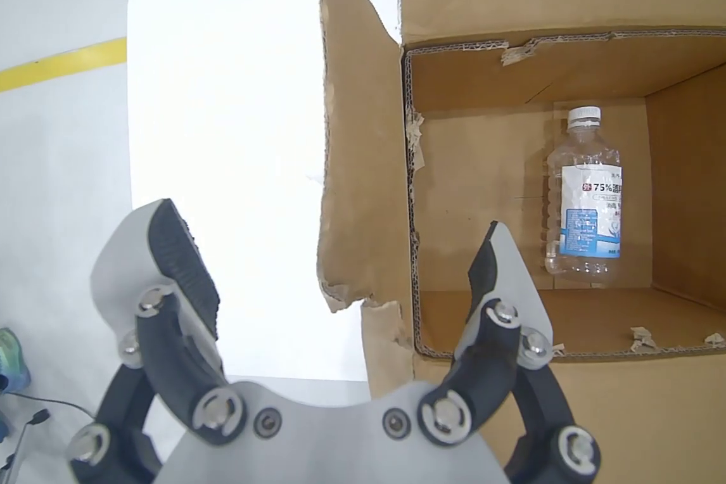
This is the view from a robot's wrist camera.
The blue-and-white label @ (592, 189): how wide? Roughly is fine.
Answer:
2 in
